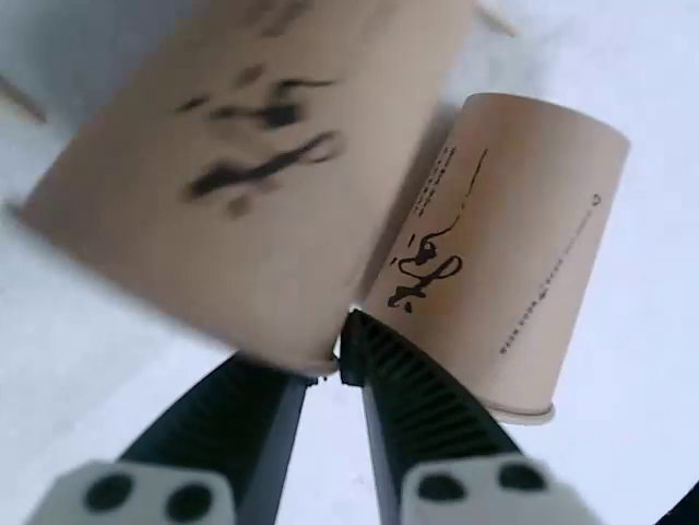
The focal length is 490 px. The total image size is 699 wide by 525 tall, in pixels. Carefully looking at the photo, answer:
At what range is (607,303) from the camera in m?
0.265

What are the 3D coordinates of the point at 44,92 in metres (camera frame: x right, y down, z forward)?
(-0.083, -0.045, 0.130)

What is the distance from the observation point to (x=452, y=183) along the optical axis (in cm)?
14.5

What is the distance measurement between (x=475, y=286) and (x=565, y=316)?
0.028 m

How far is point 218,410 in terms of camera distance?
9.4 cm

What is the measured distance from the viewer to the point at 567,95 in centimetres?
20.2

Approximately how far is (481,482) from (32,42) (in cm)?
14.5

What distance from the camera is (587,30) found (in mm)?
194

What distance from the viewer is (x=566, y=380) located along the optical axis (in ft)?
0.907

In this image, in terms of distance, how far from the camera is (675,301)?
0.946 ft

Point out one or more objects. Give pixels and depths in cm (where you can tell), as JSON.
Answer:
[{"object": "neighbour cup", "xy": [512, 275], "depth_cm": 13.2}, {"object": "pinched cup", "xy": [239, 187]}]

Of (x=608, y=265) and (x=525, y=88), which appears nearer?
(x=525, y=88)

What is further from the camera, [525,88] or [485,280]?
[525,88]

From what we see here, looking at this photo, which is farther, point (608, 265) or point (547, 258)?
point (608, 265)

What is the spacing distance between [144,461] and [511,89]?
0.574ft

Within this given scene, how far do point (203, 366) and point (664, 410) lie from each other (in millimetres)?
309

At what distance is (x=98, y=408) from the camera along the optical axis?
16.8cm

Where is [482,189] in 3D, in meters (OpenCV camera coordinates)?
(0.034, -0.020, 0.138)
